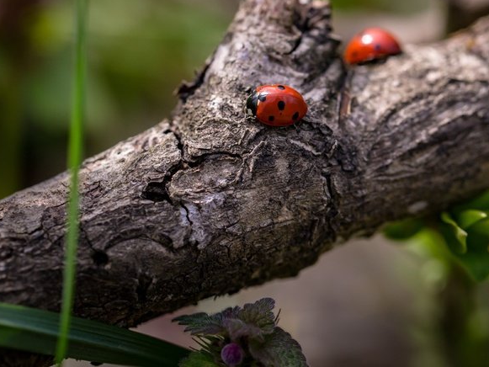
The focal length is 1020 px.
The green leaf at pixel 45,332 is how far from the camera? Use a full sentence.
The green leaf at pixel 45,332 has a depth from the camera of 11 centimeters.

The knot on branch at pixel 257,61 is how far from the camera? Use a full sentence.
The knot on branch at pixel 257,61 has a depth from the camera of 14 centimeters.

Sanity check: how long is the knot on branch at pixel 257,61 really? Use a full sentence.
The object referred to as the knot on branch at pixel 257,61 is roughly 3 centimeters long.

